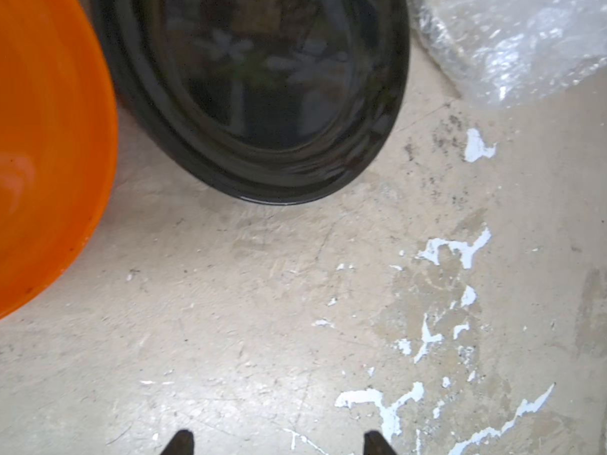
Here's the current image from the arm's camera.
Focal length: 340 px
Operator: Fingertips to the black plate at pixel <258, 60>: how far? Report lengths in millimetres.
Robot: 155 mm
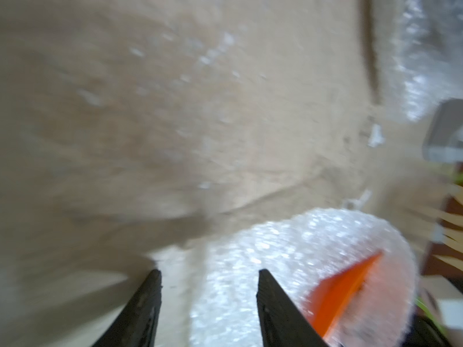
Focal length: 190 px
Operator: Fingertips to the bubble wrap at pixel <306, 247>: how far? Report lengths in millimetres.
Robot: 98 mm
